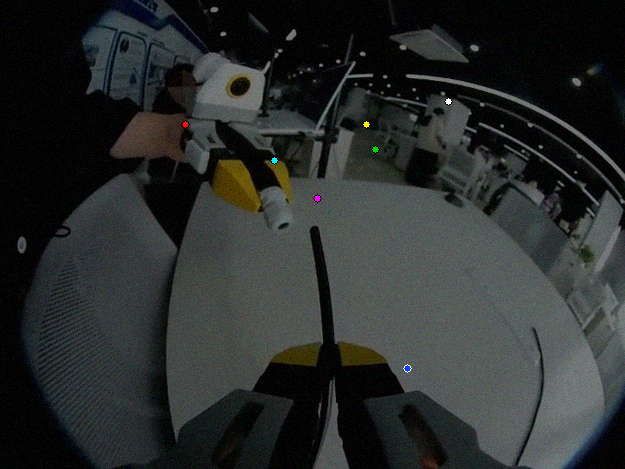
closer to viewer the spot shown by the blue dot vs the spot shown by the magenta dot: spot shown by the blue dot
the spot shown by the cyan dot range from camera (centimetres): 17.6
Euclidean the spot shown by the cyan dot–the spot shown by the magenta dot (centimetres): 34.8
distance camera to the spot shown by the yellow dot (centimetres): 482.4
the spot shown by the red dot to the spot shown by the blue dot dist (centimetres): 38.1
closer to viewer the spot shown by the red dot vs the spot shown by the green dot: spot shown by the red dot
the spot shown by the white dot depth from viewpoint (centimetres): 386.3
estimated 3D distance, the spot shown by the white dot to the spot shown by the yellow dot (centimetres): 257.0
